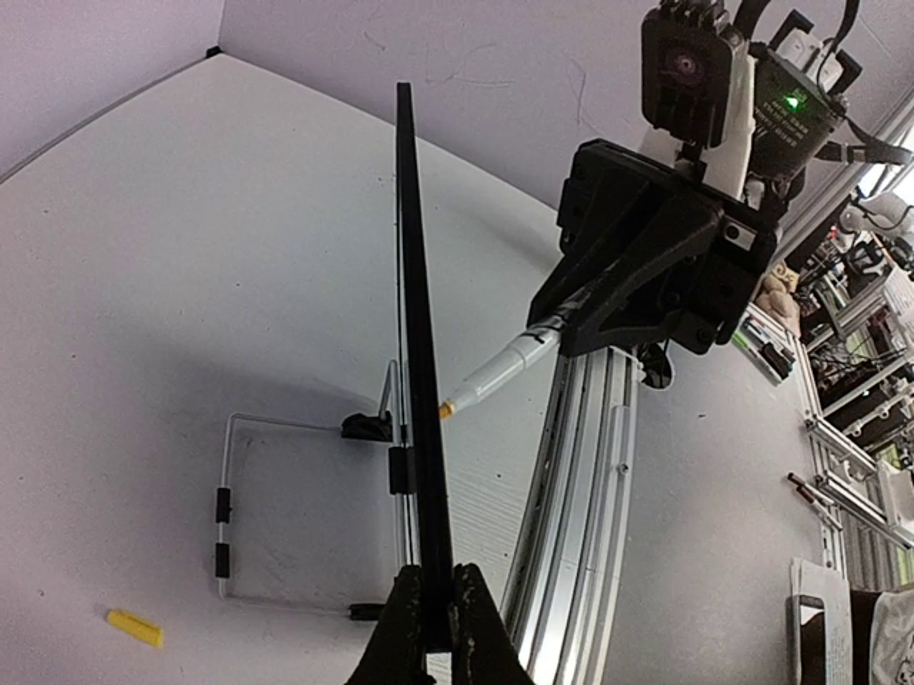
fingertip aim correction toward the small yellow marker cap at (122,620): 9.0 inches left / 8.1 inches down
